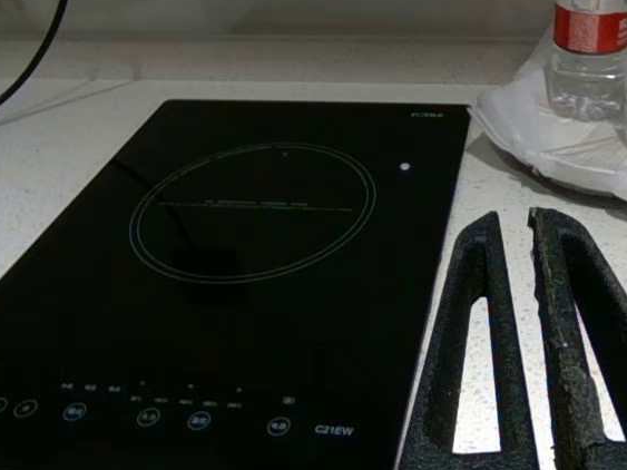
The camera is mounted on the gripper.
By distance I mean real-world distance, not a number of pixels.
the spot at <2, 327>–the spot at <218, 232> distance - 15.3 cm
the spot at <595, 173>–the spot at <444, 67> distance - 25.3 cm
the spot at <166, 401>–the spot at <71, 280> distance - 15.2 cm
shallower of the spot at <166, 401> and the spot at <2, 327> - the spot at <166, 401>
